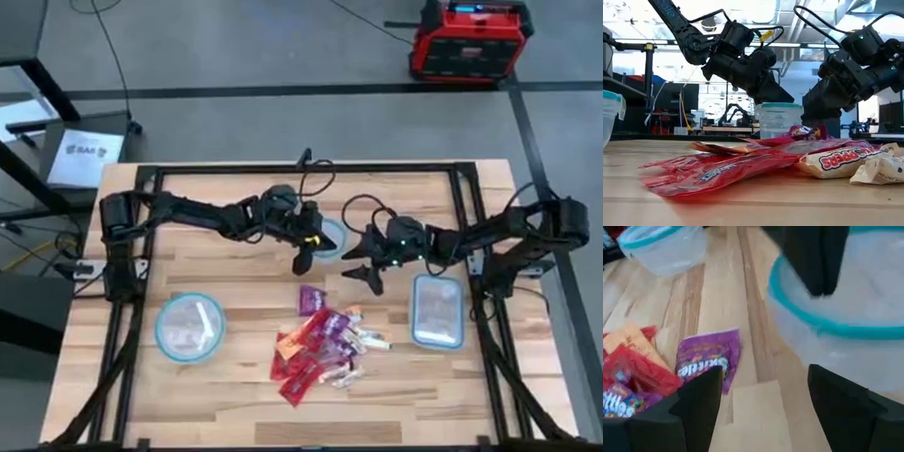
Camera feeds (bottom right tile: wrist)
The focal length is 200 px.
Q: By how much, and which way, is the purple packet @ (707,356) off to the side of the gripper? Use mm.
A: 50mm left
Q: What's the forward offset of the purple packet @ (707,356) from the fingertips along the tool axis? Use mm.
A: 91mm
